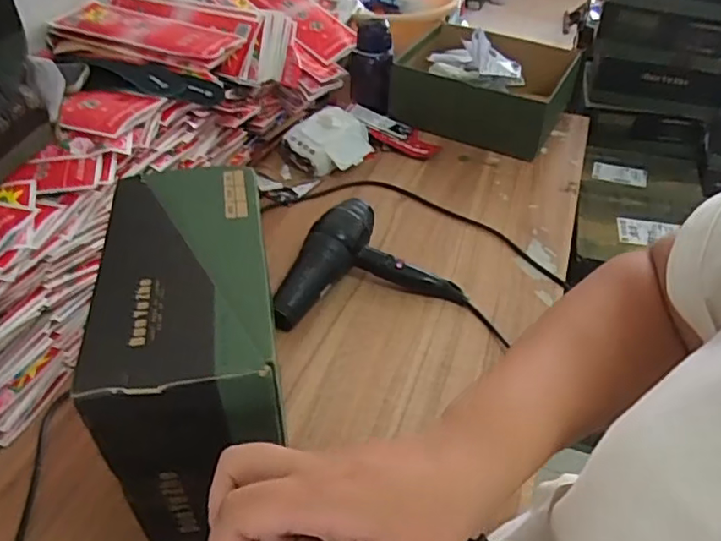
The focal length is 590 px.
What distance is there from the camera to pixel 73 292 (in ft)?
2.464

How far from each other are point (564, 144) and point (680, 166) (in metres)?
0.585

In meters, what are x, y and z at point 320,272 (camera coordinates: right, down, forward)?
(-0.057, 0.003, 0.857)

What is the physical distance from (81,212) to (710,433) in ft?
2.354

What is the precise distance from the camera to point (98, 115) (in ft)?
2.611

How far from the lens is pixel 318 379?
78.9 cm

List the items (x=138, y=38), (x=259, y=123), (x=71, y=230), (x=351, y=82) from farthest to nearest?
(x=351, y=82), (x=259, y=123), (x=138, y=38), (x=71, y=230)

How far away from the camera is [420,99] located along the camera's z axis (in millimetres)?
1213

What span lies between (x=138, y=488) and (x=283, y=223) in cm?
61.6

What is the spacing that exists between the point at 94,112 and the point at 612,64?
127.0 cm

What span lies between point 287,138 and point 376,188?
0.195 m

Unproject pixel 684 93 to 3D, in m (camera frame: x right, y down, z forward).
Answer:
(0.840, -0.460, 1.540)

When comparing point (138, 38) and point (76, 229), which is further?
point (138, 38)

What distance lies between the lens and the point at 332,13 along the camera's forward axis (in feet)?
4.242

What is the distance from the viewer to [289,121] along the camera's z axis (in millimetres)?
1155

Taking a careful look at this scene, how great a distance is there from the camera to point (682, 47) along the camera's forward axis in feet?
4.814

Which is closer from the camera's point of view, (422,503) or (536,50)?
(422,503)

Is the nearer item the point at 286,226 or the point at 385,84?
the point at 286,226

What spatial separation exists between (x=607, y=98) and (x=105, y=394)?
1.559 meters

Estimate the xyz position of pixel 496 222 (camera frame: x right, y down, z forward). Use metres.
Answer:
(0.238, -0.083, 1.038)

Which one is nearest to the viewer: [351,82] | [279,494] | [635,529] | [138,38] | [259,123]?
[635,529]

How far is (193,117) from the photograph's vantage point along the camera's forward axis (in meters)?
0.900

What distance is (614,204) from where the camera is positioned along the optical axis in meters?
1.272
